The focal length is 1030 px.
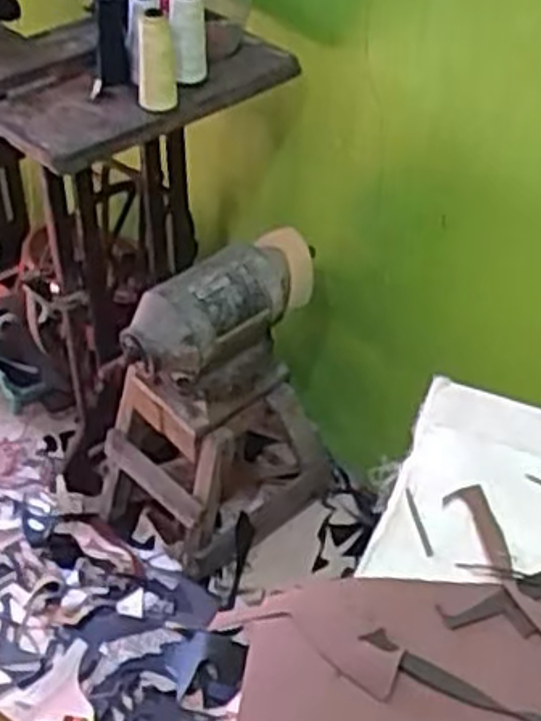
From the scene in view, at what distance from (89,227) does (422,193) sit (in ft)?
1.683

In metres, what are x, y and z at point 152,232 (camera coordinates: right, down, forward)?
(-0.192, -0.206, 1.686)

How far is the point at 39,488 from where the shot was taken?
1.790 meters

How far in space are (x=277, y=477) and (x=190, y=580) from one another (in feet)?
0.866

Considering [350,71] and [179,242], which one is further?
[179,242]

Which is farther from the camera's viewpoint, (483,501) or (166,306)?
(166,306)

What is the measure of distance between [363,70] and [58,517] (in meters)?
0.876

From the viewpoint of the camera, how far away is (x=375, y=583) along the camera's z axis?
2.363 feet

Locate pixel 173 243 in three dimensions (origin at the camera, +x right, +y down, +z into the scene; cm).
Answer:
(-16.2, -19.2, 172.4)

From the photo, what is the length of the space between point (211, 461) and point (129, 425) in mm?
183

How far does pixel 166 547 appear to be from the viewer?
1.695 m

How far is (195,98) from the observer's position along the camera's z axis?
130.5cm

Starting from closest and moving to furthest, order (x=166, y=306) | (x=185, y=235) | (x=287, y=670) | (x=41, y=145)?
(x=287, y=670), (x=41, y=145), (x=166, y=306), (x=185, y=235)

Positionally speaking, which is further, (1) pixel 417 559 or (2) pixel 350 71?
(2) pixel 350 71

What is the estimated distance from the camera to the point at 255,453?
1.858 m

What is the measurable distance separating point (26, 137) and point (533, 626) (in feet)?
2.618

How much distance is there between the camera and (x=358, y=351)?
1.689 m

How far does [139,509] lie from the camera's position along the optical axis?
68.07 inches

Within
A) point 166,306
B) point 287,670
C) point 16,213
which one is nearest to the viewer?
point 287,670

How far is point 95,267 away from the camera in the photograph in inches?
65.16

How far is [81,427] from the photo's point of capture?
1880 mm

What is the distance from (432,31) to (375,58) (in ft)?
0.405

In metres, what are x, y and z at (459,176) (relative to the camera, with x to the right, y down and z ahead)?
(0.244, -0.237, 1.357)
